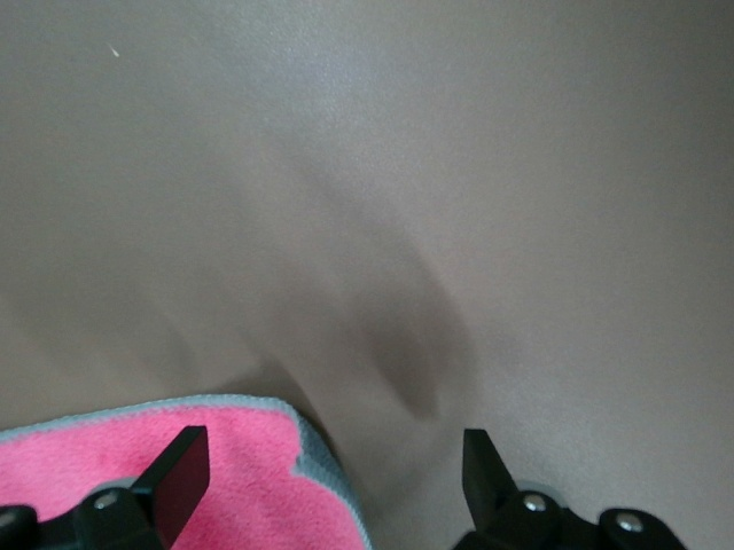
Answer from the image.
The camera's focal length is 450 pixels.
Question: In the actual world, the spot at <418, 77> is how far from the spot at <504, 267>?
Answer: 0.075 m

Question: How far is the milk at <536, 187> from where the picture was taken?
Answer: not in the image

Question: Where in the image do you see the pink towel, and how far from the camera (in m)?
Answer: <228, 487>, 0.167 m

